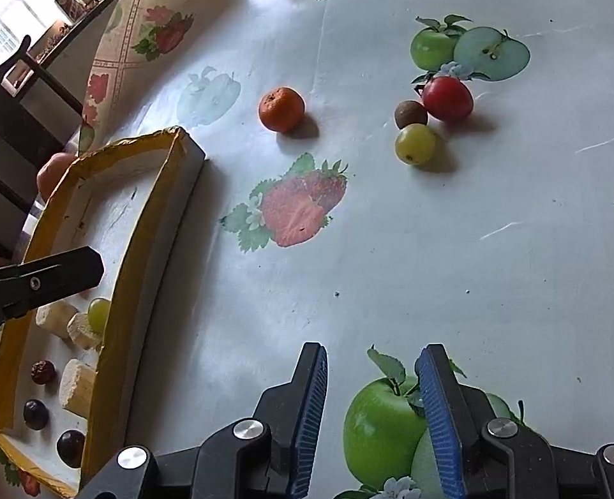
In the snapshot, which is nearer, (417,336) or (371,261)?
(417,336)

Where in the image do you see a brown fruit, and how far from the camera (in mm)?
(410, 113), 228 mm

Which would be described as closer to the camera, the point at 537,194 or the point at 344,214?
the point at 537,194

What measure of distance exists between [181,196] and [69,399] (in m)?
0.175

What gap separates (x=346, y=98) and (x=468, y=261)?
6.56 inches

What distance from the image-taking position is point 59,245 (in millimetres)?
365

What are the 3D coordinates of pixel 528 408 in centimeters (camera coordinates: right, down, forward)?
(8.8, 6.6, 13.3)

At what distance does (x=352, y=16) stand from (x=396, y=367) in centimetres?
30.3

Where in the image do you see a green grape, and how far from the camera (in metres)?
(415, 144), 0.214 metres

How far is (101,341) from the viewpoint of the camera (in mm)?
271

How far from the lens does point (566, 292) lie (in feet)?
0.486

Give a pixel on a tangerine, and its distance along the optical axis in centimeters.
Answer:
[281, 108], 27.9 centimeters

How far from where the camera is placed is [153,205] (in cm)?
26.9

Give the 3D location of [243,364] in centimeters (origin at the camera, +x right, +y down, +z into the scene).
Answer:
(-3.7, 6.4, 21.3)

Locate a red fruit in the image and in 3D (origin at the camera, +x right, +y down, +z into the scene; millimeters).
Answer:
(447, 98), at (82, -92, 215)

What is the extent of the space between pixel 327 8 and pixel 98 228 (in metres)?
0.313

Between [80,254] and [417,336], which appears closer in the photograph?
[80,254]

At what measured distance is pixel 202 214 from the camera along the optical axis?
0.972ft

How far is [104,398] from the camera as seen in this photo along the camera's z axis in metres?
0.213

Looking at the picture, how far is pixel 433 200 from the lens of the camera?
209 mm

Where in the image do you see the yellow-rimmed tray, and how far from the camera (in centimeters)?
(134,254), 25.0 centimeters

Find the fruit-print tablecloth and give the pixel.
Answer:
[517,261]

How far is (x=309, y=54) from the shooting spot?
12.64 inches
